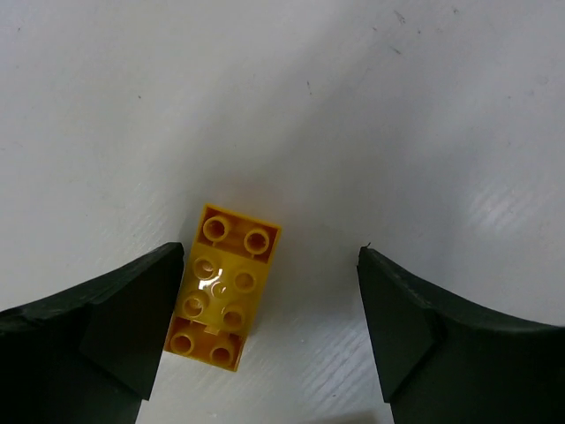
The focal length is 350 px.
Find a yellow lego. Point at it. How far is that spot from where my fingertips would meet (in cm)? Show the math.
Where the fingertips would meet: pixel (268, 254), depth ≈ 14.9 cm
Yellow lego: pixel (225, 286), depth ≈ 13.5 cm
Ahead = object depth − fingertip depth = 13.5 − 14.9 = -1.4 cm
Right of the fingertips ≈ -1.6 cm
Down from the fingertips ≈ 1.1 cm
Distance = √(ahead² + right² + down²) = √((-1.4)² + (-1.6)² + 1.1²) = 2.4 cm
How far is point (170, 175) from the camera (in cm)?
14.9
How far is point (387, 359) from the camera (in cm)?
10.6
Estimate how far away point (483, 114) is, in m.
0.143
